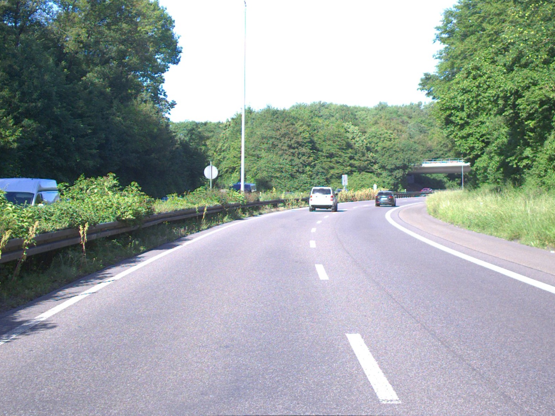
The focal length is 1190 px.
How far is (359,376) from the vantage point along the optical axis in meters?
9.96

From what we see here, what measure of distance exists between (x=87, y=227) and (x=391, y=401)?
13983mm

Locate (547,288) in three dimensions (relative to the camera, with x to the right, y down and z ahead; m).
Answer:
(4.45, 1.33, 19.51)

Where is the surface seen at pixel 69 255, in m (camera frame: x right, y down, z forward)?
(-3.79, 0.86, 21.73)

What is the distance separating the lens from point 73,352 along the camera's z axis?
36.8ft

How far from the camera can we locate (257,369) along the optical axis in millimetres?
10285

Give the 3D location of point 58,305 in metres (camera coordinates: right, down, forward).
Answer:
(-2.85, 1.26, 15.55)

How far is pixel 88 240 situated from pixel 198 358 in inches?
469

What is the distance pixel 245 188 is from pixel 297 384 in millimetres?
58284

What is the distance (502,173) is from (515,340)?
63.3 m

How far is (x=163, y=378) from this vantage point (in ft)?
31.9

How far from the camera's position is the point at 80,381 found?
31.6 feet

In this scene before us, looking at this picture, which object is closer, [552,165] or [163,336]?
[163,336]

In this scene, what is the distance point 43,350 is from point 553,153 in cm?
4785

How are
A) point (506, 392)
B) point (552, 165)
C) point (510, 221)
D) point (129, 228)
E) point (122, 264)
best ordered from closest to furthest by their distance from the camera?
point (506, 392)
point (122, 264)
point (129, 228)
point (510, 221)
point (552, 165)

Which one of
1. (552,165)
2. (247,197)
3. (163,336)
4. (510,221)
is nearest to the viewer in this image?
(163,336)

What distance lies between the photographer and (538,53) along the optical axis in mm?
55387

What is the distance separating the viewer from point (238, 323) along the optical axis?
45.6 feet

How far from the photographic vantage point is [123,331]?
1274 cm

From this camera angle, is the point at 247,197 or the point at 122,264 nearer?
the point at 122,264

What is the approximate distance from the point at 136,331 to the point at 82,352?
5.46ft

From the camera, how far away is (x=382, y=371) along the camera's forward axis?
10297mm

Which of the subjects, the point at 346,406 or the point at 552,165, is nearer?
the point at 346,406
